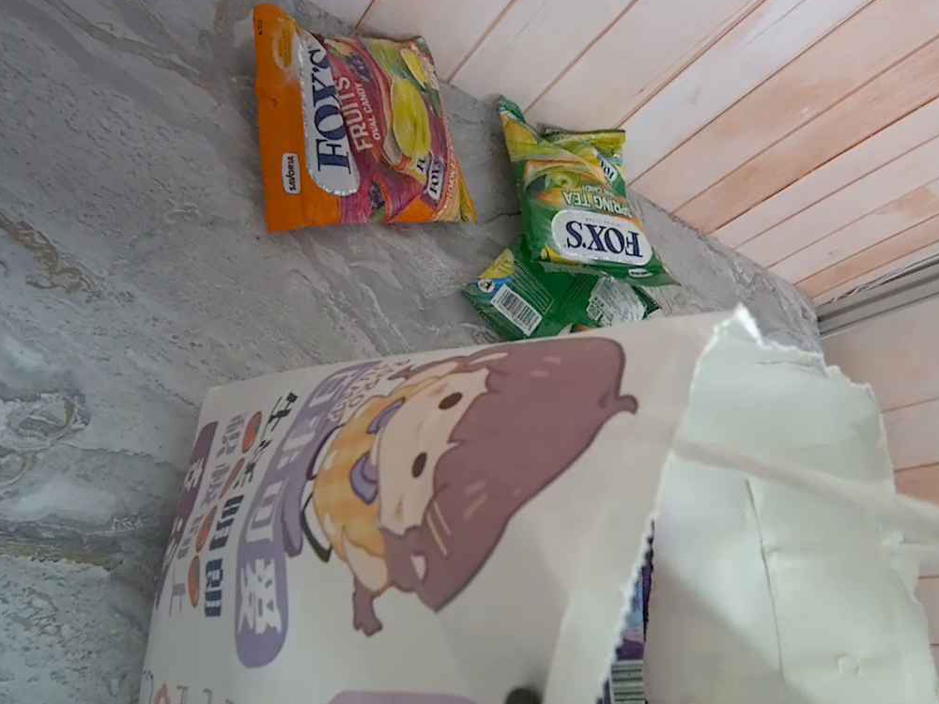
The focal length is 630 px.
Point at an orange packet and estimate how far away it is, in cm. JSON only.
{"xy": [356, 137], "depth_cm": 38.6}
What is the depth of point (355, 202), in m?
0.38
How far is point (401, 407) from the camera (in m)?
0.16
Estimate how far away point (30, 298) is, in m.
0.29
